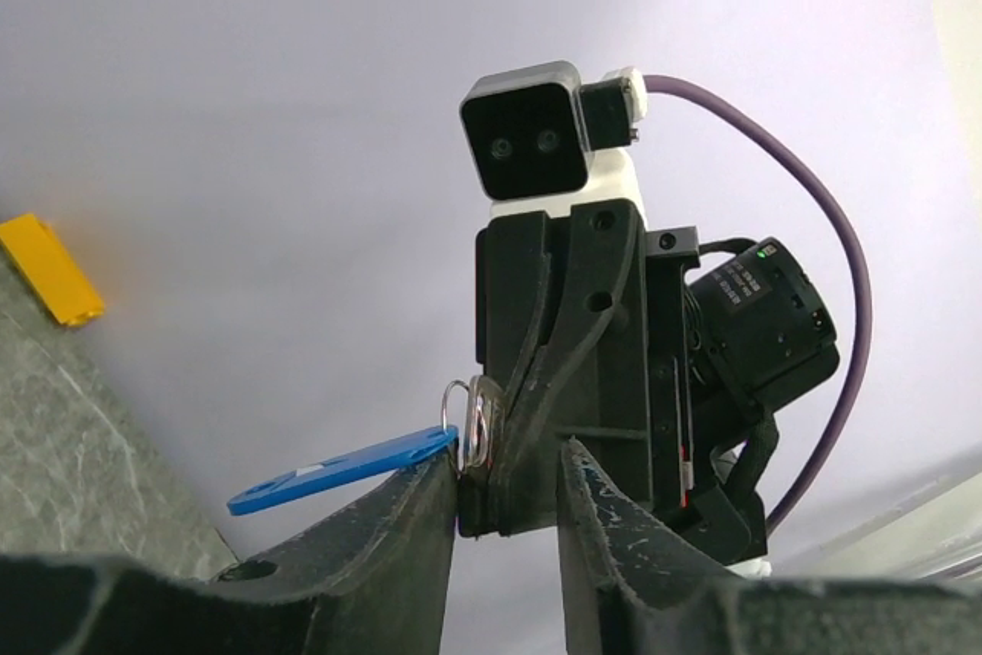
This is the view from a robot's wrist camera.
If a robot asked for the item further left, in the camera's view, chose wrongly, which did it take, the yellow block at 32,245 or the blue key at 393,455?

the blue key

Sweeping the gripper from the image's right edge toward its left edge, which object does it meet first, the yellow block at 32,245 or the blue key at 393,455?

the blue key

